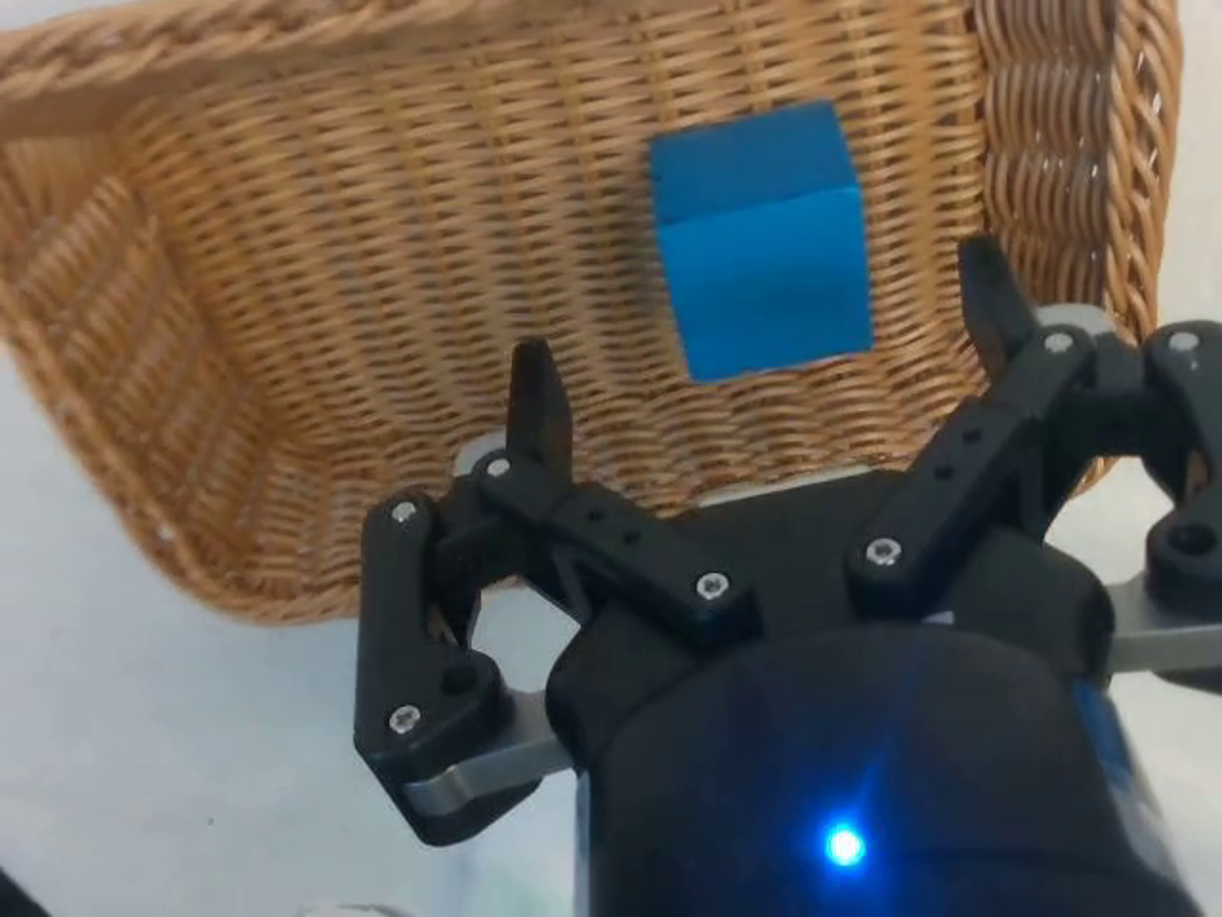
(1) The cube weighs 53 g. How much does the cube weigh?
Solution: 53 g
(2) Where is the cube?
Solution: In the wicker basket
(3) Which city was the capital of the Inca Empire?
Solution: Cusco was the capital of the Inca Empire.
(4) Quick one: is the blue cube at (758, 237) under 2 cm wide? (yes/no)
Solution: no
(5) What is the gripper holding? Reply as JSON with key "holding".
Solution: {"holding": null}
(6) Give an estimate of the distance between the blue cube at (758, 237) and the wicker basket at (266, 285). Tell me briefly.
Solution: approx 15.7 cm
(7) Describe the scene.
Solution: A black two-fingered gripper with a glowing blue light is open over a woven wicker basket. A single blue cube lies in the basket, which sits on a pale surface.
